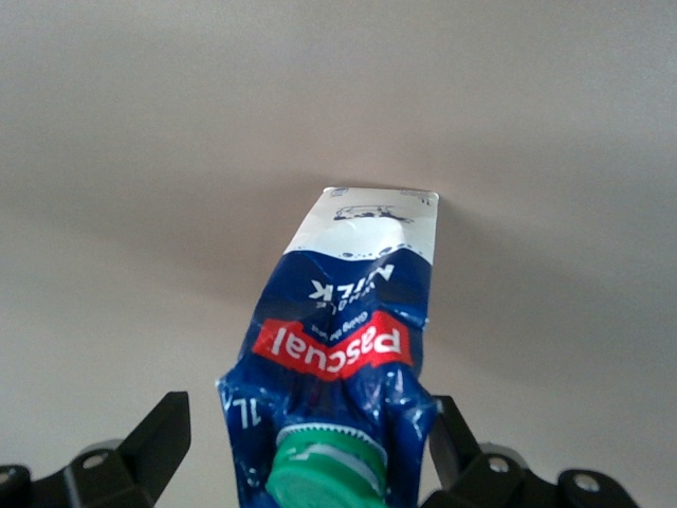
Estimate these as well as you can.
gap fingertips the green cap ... 68mm
